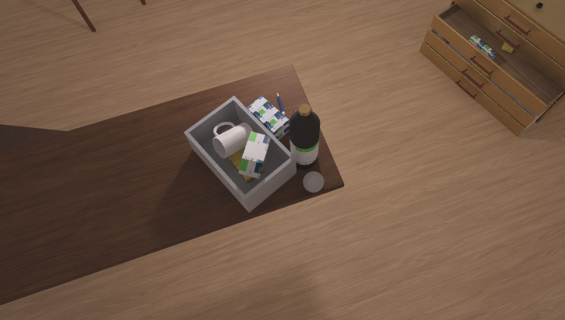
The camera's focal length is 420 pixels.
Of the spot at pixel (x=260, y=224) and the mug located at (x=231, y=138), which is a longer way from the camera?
The spot at pixel (x=260, y=224).

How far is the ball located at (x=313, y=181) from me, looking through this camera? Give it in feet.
4.2 feet.

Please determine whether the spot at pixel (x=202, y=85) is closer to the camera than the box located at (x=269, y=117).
Nope.

